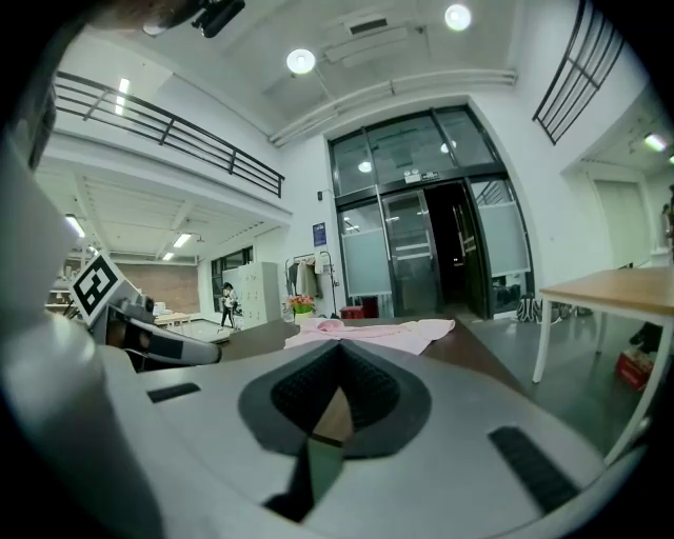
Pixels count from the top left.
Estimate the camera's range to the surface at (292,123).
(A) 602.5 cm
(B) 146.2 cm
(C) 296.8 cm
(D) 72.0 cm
C
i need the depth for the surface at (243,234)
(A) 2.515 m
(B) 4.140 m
B
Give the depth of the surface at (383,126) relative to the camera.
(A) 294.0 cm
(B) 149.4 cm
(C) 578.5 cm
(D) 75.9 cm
A
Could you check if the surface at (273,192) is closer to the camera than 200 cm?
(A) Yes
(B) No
B
